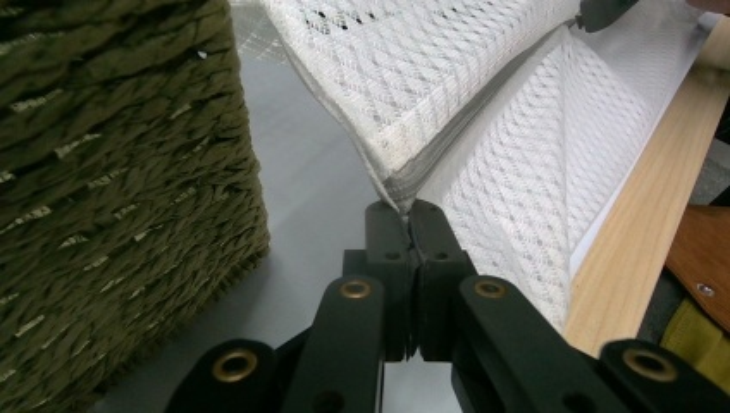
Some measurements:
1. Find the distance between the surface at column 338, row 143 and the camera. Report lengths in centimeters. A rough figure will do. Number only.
18
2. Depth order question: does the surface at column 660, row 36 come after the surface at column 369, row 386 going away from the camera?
yep
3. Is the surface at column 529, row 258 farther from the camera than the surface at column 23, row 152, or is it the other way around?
surface at column 529, row 258
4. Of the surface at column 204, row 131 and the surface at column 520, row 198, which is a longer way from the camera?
surface at column 520, row 198
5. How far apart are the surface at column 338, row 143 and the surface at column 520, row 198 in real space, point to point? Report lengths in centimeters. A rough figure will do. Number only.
9
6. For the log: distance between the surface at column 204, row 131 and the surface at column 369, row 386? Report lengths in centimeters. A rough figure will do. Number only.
5
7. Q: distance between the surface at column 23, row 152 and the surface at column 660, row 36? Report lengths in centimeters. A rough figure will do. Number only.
38
